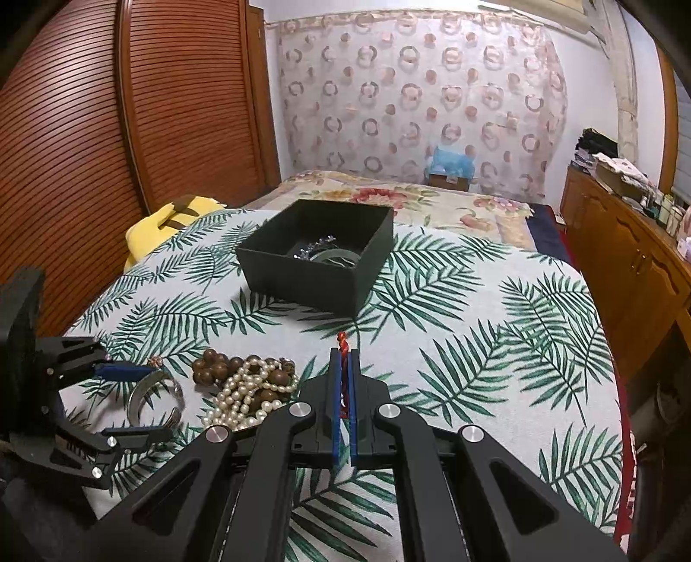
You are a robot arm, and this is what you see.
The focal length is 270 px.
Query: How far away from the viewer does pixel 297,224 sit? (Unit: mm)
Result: Around 336 mm.
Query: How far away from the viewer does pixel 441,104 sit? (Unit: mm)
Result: Around 1505 mm.
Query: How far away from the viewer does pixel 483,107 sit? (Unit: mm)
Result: Around 1388 mm.
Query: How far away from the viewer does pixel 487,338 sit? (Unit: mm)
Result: Around 208 mm.
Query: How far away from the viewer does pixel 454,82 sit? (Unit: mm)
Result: Around 1355 mm.
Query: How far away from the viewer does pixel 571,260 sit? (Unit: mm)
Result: Around 745 mm.
